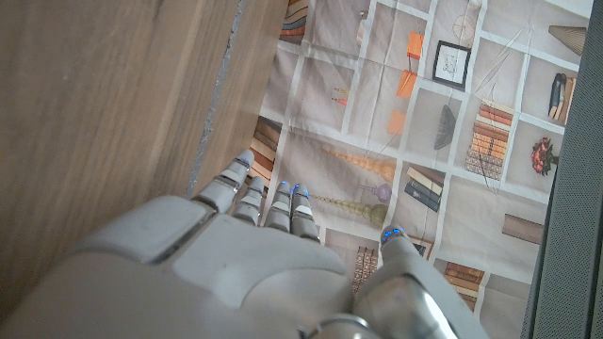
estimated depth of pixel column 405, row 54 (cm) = 54
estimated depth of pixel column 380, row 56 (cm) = 53
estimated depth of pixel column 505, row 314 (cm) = 56
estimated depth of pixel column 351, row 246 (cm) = 53
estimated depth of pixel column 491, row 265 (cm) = 55
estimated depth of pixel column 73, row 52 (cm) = 10
